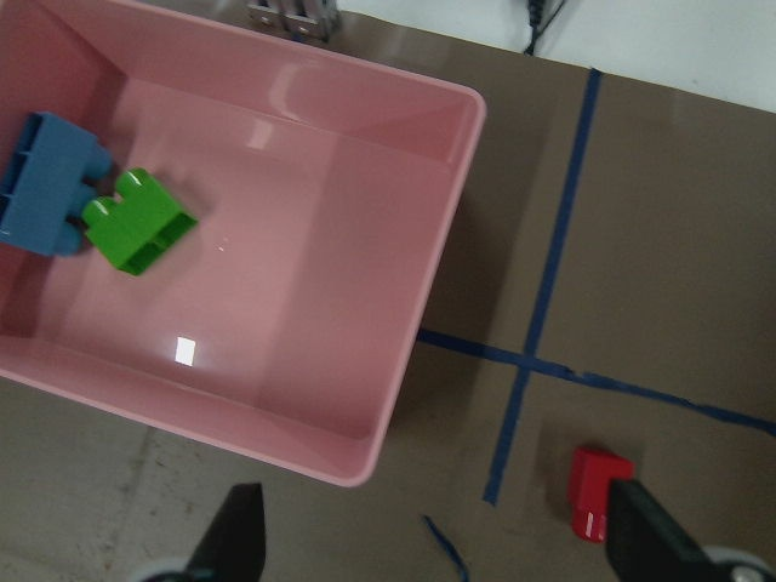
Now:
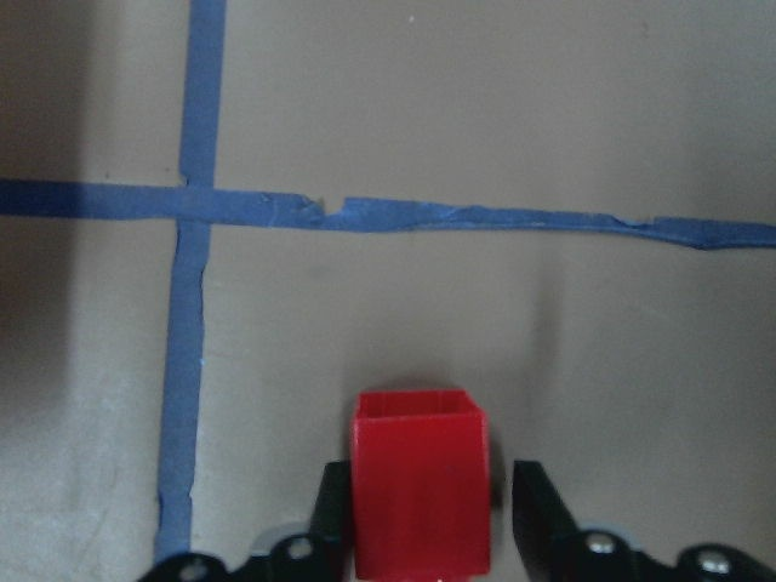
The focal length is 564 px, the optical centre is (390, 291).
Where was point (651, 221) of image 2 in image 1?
[703, 405]
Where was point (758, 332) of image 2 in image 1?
[740, 459]
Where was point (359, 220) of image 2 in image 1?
[588, 381]
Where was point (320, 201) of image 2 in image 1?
[574, 371]
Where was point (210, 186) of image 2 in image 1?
[533, 356]
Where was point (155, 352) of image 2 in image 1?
[501, 415]
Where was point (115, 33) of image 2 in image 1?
[507, 291]
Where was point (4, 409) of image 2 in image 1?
[440, 424]
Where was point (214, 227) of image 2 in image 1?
[531, 372]
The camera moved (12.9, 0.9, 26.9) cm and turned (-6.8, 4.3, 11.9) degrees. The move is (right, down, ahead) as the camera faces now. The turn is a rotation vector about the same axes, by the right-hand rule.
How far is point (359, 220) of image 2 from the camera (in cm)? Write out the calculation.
Same point in image 1: (588, 381)
Lens distortion: small
Corrected for the turn = (588, 381) rotated by (6.8, -4.3, -11.9) degrees = (547, 275)
Shift in x = 547 - 359 = 188 px
Pixels from centre = 547 - 390 = 157 px
Depth = (focal length * move right - pixels from centre * move ahead) / shift = (564 * 12.9 - 157 * 26.9) / 188 = (7275.6 - 4223.3) / 188 = 3052.3 / 188 = 16.2 cm
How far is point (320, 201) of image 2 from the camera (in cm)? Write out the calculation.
Same point in image 1: (574, 371)
Lens distortion: small
Corrected for the turn = (574, 371) rotated by (6.8, -4.3, -11.9) degrees = (533, 269)
Shift in x = 533 - 320 = 213 px
Pixels from centre = 533 - 390 = 143 px
Depth = (focal length * move right - pixels from centre * move ahead) / shift = (564 * 12.9 - 143 * 26.9) / 213 = (7275.6 - 3846.7) / 213 = 3428.9 / 213 = 16.1 cm
